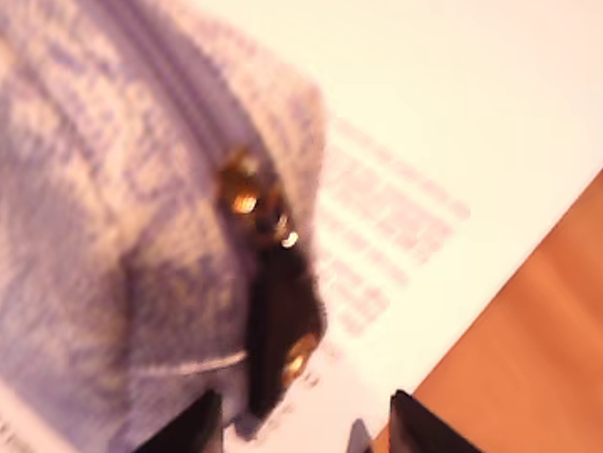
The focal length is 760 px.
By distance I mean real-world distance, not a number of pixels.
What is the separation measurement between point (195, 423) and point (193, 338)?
0.01 metres

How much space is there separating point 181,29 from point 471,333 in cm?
10.3

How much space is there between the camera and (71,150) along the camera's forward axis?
0.10 m

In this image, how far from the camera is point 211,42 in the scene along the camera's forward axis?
4.11 inches

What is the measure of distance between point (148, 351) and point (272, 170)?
0.109 feet

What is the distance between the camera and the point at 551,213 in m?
0.19

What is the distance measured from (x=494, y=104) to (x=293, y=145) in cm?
11.9

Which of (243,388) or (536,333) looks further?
(536,333)

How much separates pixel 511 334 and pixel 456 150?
0.05 m

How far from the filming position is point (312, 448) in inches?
6.16

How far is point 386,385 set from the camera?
0.543 ft

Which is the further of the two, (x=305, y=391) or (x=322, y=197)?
(x=322, y=197)

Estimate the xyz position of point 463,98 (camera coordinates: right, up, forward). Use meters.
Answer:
(0.045, 0.035, 0.211)

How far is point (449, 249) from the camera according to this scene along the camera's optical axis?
185mm

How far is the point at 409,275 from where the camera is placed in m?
0.18

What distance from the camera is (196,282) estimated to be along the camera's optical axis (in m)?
0.10

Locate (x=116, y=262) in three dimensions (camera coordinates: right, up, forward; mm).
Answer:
(-24, -5, 97)

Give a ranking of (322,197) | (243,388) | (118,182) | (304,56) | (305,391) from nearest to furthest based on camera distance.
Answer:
(118,182) < (243,388) < (305,391) < (322,197) < (304,56)

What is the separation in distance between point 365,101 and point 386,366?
76 mm

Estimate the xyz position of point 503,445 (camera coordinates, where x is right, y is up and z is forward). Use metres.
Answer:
(0.043, -0.047, 0.162)

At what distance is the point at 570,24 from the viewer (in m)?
0.23

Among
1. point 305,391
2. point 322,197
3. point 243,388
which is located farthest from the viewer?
point 322,197

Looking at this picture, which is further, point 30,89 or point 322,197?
point 322,197
